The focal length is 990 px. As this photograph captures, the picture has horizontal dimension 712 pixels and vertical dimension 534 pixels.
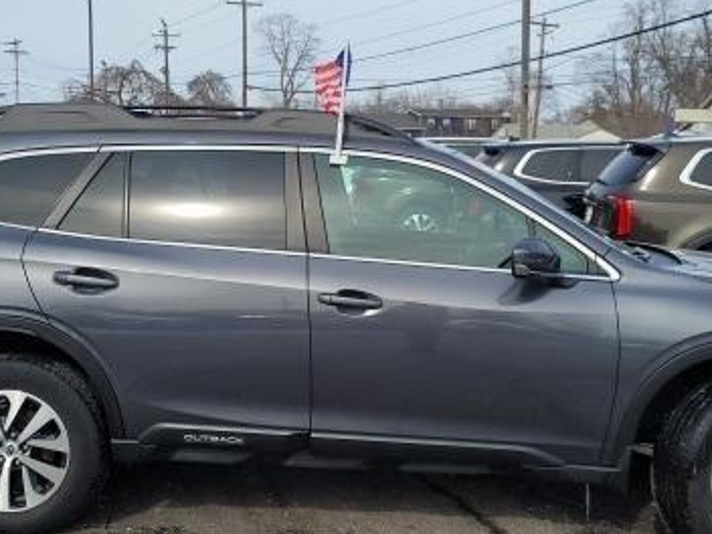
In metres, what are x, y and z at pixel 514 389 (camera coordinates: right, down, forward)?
(0.64, 0.49, 3.99)

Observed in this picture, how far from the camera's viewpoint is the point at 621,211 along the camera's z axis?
833cm

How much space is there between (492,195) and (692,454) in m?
1.32

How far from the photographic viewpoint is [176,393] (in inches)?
161

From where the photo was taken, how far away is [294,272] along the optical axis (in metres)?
4.06

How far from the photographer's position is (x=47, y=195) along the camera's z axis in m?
4.25

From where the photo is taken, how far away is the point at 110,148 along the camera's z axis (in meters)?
4.27

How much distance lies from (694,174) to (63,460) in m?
6.11

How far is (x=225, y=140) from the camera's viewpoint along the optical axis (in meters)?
4.27

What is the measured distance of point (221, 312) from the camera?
13.3 feet

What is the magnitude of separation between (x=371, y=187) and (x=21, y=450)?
181 cm

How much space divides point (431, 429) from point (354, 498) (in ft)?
2.85

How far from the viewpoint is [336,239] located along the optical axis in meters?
4.12

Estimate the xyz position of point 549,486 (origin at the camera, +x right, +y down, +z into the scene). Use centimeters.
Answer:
(96, 109, 497)

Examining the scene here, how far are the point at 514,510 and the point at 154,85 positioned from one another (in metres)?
63.2

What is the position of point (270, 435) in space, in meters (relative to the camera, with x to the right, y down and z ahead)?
(-0.35, 0.69, 4.09)

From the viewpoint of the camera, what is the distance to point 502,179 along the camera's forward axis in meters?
4.30

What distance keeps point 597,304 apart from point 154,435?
1888 millimetres
